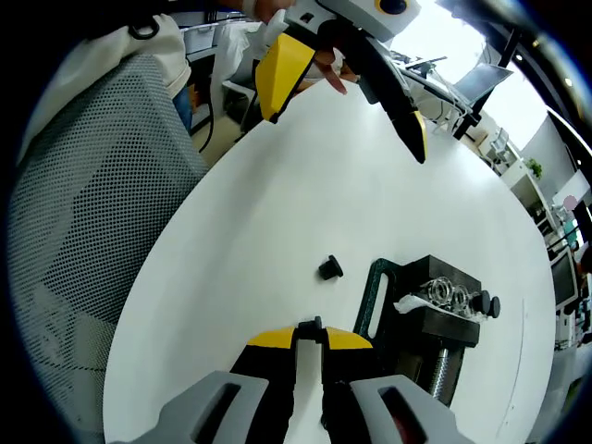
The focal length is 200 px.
Between the dark vise @ (435, 324) and the point at (145, 267), the one closer to the camera is the dark vise @ (435, 324).
From the camera, the point at (309, 146) is more distant than the point at (425, 249) by 40mm.
Measured from the camera, the point at (221, 143) is 1167mm away.
Ranking the point at (178, 259) and the point at (446, 288) by depth, the farther comes out as the point at (178, 259).
